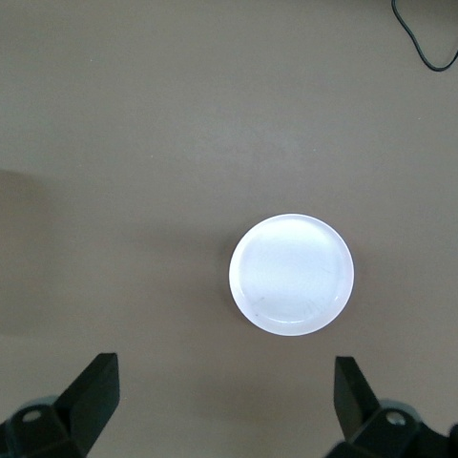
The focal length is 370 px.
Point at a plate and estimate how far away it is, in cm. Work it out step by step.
Location: (291, 272)
Endpoints: (229, 274), (353, 274)
Apparent size = 353 - 229 = 124 px
Real size ≈ 18.5 cm
Distance from the camera = focal length × real size / apparent size = 370 × 18.5 / 124 = 55.2 cm
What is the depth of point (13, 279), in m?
0.575
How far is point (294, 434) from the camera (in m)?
0.597
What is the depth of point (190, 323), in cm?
57.9
